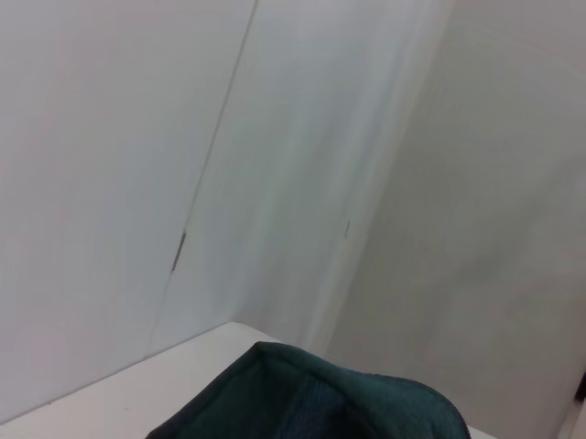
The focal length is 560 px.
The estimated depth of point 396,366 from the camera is 158 cm.
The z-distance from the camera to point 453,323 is 153 cm.
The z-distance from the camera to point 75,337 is 46 cm.
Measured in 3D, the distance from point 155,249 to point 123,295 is 5 cm.
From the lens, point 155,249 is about 52 cm away.
